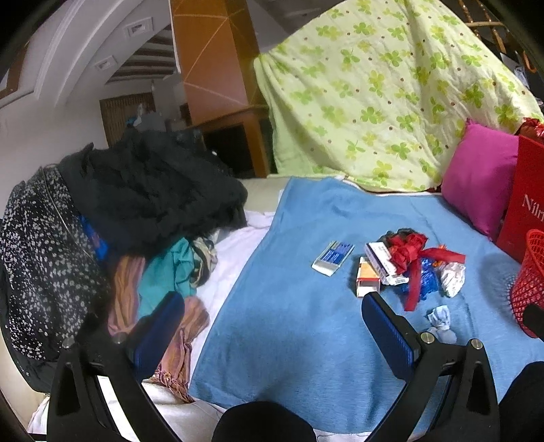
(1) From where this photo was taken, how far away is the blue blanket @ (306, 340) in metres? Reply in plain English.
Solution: Maybe 0.334 meters.
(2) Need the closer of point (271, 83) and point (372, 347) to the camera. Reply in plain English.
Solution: Point (372, 347) is closer.
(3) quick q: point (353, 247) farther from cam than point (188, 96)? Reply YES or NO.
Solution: NO.
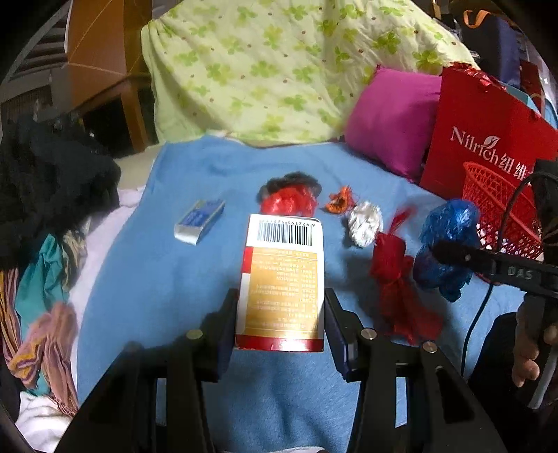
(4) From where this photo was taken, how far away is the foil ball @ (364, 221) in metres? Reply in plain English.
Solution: Maybe 0.315 meters.
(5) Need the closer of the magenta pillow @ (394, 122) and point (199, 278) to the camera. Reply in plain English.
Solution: Point (199, 278) is closer.
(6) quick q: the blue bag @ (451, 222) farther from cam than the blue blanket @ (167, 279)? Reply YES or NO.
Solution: NO.
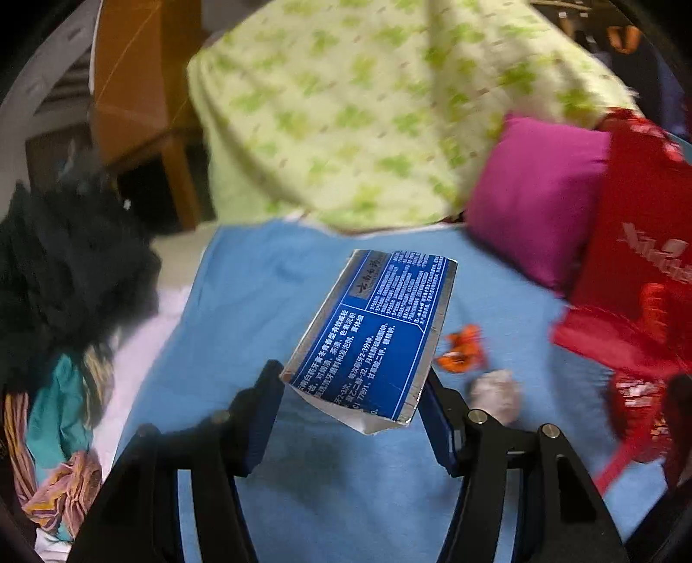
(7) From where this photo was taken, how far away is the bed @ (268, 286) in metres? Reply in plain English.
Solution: Maybe 0.534 meters.
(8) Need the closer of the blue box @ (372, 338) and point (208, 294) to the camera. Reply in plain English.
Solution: The blue box @ (372, 338) is closer.
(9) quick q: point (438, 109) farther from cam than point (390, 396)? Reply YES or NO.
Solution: YES.
